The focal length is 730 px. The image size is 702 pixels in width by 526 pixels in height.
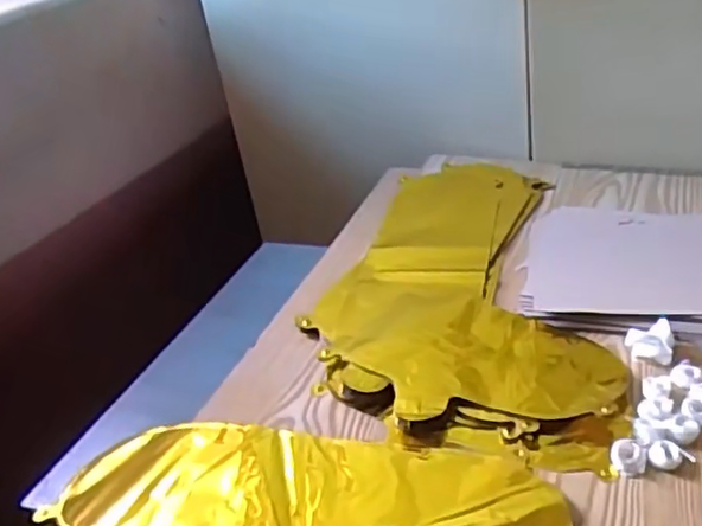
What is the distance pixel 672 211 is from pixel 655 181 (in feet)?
0.24

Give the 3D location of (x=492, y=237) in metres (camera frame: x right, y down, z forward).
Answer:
(0.152, -0.027, 0.780)

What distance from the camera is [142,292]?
143.8 cm

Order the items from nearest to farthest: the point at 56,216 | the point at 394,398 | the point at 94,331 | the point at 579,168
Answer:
the point at 394,398, the point at 579,168, the point at 56,216, the point at 94,331

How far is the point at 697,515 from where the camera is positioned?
453mm

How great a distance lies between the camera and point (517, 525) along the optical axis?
0.46m

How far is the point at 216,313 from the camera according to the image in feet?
2.60

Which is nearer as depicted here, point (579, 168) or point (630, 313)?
point (630, 313)

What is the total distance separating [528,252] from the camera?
0.73 metres

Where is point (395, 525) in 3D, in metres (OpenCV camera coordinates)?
(0.029, 0.172, 0.480)

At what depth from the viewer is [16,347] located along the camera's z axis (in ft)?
3.87

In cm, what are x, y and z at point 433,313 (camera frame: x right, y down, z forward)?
(7.6, 4.6, 66.7)

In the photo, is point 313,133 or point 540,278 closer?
point 540,278

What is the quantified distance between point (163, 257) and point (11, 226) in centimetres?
38.2

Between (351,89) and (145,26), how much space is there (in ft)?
1.18

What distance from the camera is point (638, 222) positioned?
0.74 meters

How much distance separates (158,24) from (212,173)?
0.34 metres

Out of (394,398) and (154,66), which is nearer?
(394,398)

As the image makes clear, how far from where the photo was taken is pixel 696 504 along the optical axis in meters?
0.46

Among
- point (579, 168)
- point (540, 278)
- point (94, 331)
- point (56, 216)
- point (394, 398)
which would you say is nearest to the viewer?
point (394, 398)

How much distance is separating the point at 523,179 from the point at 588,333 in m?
0.31

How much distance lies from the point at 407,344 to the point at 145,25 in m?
0.87

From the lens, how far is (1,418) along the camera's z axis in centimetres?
115.7
